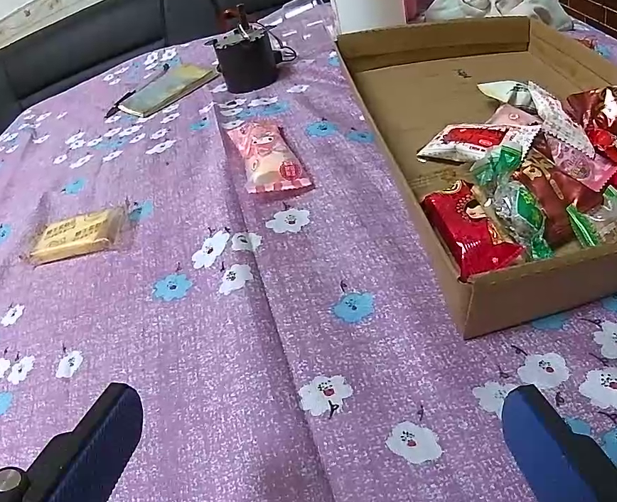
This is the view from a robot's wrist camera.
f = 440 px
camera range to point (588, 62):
28.8 centimeters
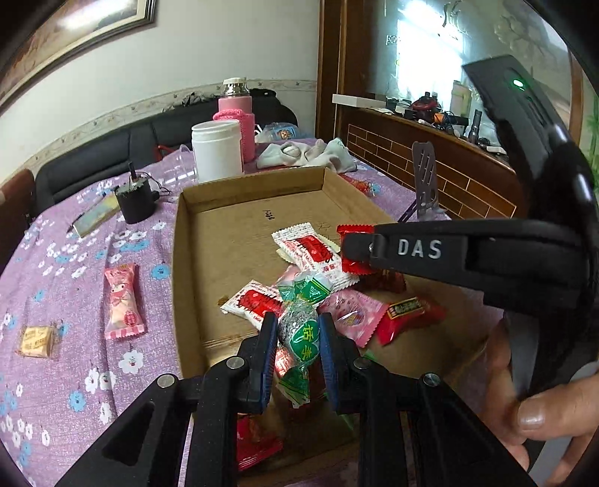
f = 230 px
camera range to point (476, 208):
62.5 centimeters
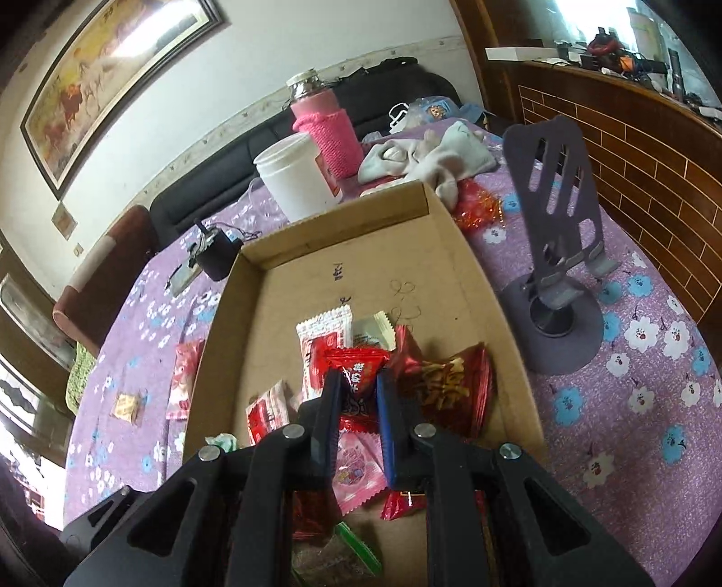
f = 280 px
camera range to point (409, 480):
6.3 centimeters
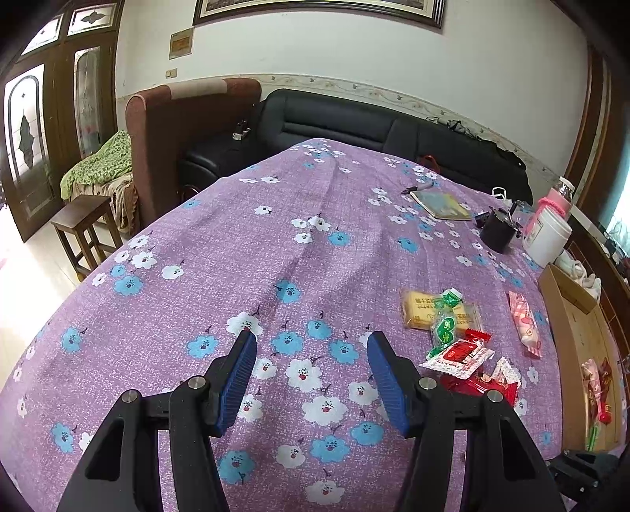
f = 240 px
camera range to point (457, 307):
20.5 centimeters
